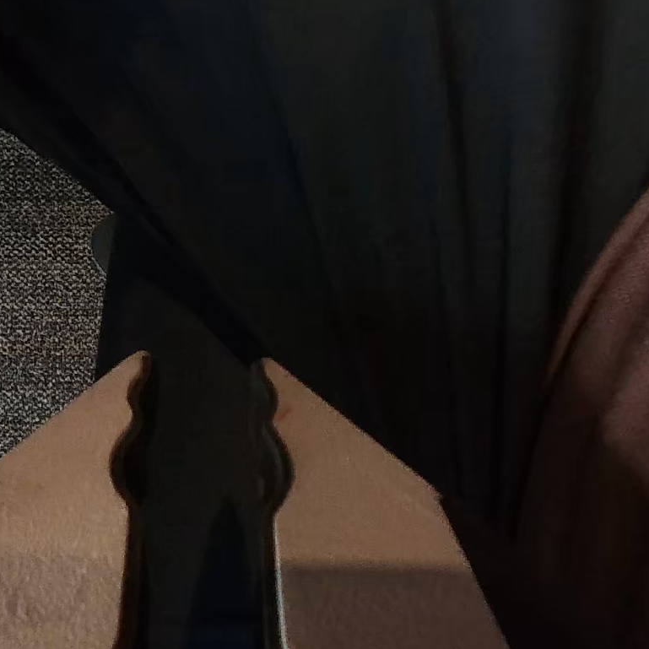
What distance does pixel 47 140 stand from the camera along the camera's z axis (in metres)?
0.231

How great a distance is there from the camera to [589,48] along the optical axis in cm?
18.1

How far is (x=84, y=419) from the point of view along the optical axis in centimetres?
10.4

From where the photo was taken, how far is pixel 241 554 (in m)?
0.205

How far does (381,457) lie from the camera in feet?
0.338

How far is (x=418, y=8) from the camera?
0.609 feet

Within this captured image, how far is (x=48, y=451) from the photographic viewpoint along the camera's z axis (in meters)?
0.095

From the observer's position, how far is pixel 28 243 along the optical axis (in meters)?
0.748

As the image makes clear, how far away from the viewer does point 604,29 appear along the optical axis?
182 mm
